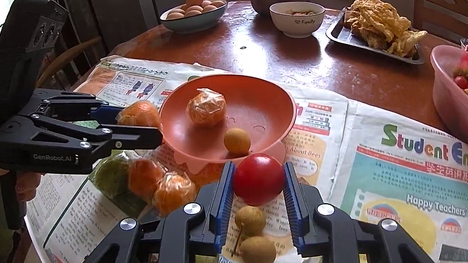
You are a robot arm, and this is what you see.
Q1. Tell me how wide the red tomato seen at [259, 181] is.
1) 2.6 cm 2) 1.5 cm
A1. 1

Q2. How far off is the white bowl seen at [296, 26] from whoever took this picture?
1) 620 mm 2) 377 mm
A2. 2

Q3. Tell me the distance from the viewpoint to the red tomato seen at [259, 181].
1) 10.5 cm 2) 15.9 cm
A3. 1

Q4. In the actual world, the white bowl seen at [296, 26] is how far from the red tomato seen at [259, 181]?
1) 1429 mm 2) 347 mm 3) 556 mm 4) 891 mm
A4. 2

